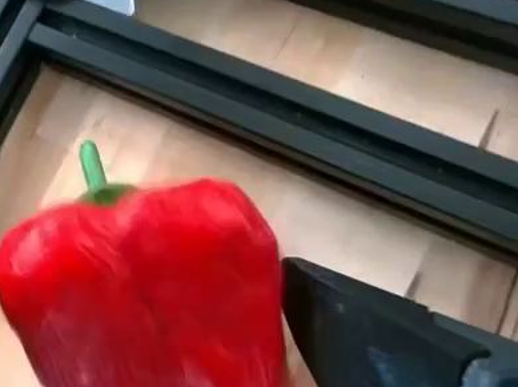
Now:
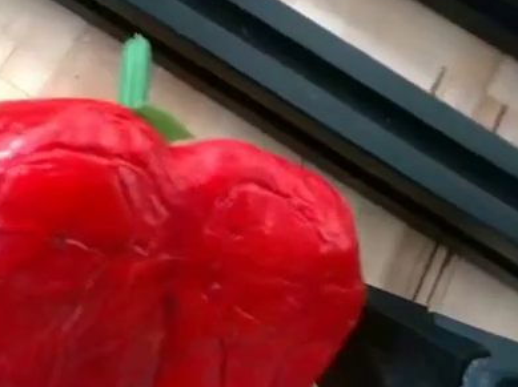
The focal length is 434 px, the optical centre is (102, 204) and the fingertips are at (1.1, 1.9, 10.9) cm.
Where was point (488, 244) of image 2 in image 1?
out of view
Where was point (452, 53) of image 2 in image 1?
[502, 96]
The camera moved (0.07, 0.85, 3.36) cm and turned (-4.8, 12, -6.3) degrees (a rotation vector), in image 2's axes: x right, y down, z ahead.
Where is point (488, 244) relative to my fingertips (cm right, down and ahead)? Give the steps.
In image 1: out of view, so can't triangulate
Estimated depth ≈ 10.6 cm
Right of the camera = (x - centre x) · depth / focal length = (488 - 102) · 10.6 / 434 = 9.4 cm
Down from the camera = (y - centre y) · depth / focal length = (244 - 204) · 10.6 / 434 = 1.0 cm
From the fingertips = (right, down, depth) - fingertips = (9.4, 1.0, 10.6) - (1.1, 1.9, 10.9) = (8.3, -0.9, -0.3) cm
Between the fingers? no
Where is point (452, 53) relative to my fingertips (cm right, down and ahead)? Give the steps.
In image 1: (502, 96)
Lens distortion: small
With the camera's turn undone = (502, 96) rotated by (4.8, -12, 6.3) degrees = (374, 110)
Parallax in x = 374 - 452 = -78 px
Pixels from centre = 374 - 102 = 272 px
Depth = (focal length · move right - pixels from centre · move ahead) / parallax = (434 · 0.07 - 272 · 3.36) / (-78) = (30.38 - 913.92) / (-78) = -883.54 / (-78) = 11.3 cm
Right of the camera = (x - centre x) · depth / focal length = (452 - 102) · 11.3 / 434 = 9.1 cm
Down from the camera = (y - centre y) · depth / focal length = (53 - 204) · 11.3 / 434 = -3.9 cm
From the fingertips = (right, down, depth) - fingertips = (9.1, -3.9, 11.3) - (1.1, 1.9, 10.9) = (8.0, -5.8, 0.4) cm
Between the fingers? no
